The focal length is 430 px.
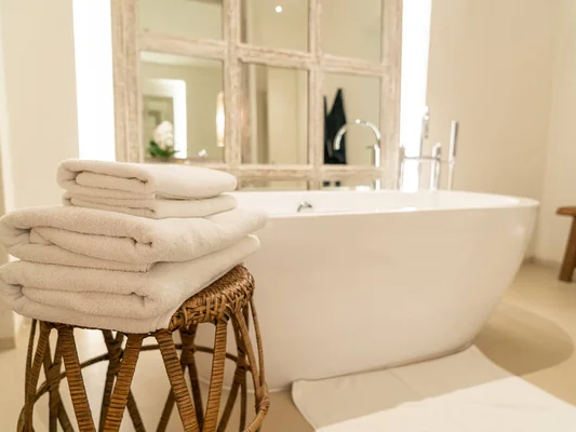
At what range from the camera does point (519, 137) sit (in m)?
3.16

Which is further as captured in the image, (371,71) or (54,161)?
(371,71)

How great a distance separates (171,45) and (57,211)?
1805mm

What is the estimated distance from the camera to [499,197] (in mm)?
2016

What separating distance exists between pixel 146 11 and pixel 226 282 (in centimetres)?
186

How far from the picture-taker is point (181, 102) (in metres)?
2.29

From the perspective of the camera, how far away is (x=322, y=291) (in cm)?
134

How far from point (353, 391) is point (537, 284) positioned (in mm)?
1908

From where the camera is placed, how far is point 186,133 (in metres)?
2.31

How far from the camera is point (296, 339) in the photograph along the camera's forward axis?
4.51 feet

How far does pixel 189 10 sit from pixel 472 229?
1.77 metres

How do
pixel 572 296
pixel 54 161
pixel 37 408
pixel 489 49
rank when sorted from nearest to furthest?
pixel 37 408 → pixel 54 161 → pixel 572 296 → pixel 489 49

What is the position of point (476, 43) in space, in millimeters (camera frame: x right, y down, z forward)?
(1260, -1156, 2932)

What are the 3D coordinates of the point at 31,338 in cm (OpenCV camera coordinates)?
(-45, 22, 76)

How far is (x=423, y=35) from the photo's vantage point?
2870 mm

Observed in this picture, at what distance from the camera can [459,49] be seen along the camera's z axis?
2889mm

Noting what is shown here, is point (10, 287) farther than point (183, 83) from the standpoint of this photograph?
No

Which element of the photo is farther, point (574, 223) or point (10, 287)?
point (574, 223)

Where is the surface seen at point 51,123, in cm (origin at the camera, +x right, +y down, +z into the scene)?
(-108, -42, 197)

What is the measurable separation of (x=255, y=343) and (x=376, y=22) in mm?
2302

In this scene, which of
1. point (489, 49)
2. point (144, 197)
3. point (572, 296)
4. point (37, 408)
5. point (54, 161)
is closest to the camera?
point (144, 197)

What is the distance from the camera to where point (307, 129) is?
262 centimetres

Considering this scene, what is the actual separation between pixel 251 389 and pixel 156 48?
1694 mm
